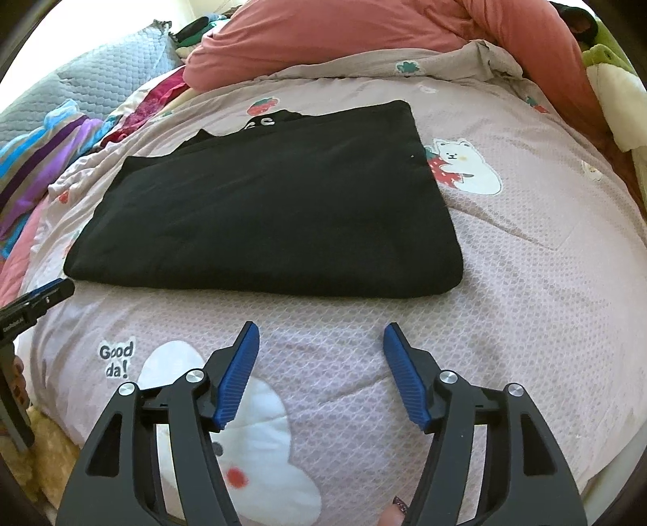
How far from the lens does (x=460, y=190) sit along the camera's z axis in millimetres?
166

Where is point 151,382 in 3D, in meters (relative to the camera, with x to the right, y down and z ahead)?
(-0.112, 0.077, 0.122)

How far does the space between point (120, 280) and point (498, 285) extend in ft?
0.937

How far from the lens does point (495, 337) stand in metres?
0.101

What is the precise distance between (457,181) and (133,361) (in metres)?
0.287

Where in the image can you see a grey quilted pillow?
[100, 76]

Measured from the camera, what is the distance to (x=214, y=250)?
0.506 feet

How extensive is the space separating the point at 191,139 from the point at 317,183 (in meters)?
0.258

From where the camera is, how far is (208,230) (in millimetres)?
167

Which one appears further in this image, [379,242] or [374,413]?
[379,242]

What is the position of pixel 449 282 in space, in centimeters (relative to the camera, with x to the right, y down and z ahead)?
(6.7, 0.9, 11.8)

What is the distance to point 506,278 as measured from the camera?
0.118 meters

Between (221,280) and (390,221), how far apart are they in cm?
11.0

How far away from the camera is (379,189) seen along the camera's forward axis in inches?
6.12

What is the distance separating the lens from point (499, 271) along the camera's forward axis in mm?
121

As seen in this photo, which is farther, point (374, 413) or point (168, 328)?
point (168, 328)

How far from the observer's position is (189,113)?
0.383m

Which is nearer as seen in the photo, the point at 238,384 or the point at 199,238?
the point at 238,384
